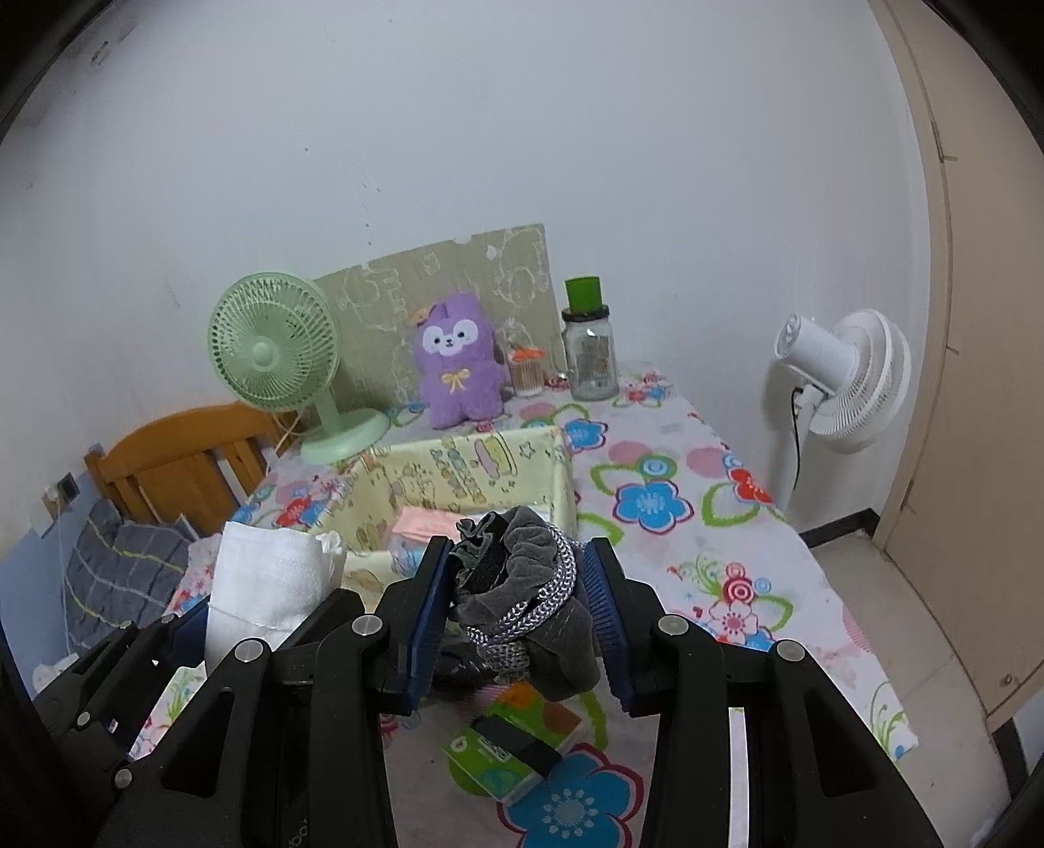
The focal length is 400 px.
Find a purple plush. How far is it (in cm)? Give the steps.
Position in the image: (462, 378)
Edges: (418, 367), (493, 352)
Apparent size = √((493 - 418)² + (367 - 352)²) = 76 px
Real size ≈ 12.0 cm
Depth = focal length × real size / apparent size = 400 × 12.0 / 76 = 63.2 cm
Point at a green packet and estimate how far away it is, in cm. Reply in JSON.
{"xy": [556, 725], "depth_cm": 19.2}
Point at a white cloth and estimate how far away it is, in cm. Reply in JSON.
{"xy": [269, 575], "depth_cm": 10.8}
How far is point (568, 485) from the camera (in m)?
0.32
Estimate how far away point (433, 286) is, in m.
0.64
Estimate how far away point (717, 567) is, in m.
0.29
